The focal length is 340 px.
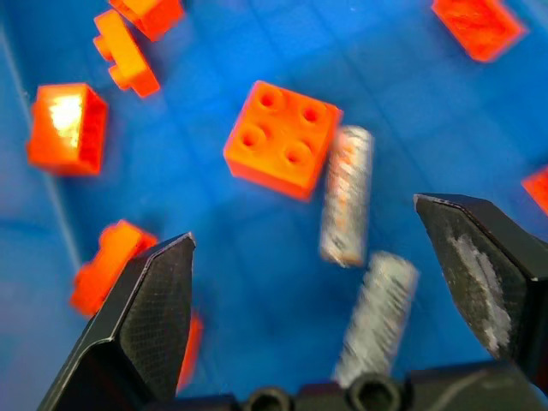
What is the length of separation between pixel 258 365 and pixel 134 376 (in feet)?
0.19

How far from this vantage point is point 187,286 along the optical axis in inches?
3.75

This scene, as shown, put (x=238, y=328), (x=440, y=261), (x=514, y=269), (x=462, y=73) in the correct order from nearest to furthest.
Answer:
(x=514, y=269), (x=440, y=261), (x=238, y=328), (x=462, y=73)

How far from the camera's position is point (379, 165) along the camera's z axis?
0.14m

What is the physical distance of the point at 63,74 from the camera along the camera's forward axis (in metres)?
0.15

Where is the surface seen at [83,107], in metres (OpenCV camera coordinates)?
(-0.072, -0.038, 0.129)

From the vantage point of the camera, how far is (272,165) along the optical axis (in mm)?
116

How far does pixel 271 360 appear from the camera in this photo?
0.378 ft

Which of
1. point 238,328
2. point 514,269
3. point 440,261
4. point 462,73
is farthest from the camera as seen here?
point 462,73

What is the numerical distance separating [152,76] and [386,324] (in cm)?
13.0

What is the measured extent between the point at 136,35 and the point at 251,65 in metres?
0.05

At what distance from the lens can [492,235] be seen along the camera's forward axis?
0.231 ft

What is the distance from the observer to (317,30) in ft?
0.50

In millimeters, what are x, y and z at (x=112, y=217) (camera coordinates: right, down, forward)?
(-60, 5, 129)

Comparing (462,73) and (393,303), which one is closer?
(393,303)

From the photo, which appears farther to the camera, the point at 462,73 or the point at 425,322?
the point at 462,73

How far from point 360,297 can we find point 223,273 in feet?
0.16

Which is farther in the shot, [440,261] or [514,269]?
[440,261]

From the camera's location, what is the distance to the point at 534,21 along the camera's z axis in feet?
0.49

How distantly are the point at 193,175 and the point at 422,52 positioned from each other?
0.11 m

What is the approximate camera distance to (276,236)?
0.413 ft

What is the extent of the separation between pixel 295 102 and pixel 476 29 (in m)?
0.09

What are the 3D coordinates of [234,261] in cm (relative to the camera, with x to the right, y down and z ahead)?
(-1.3, 2.1, 12.3)
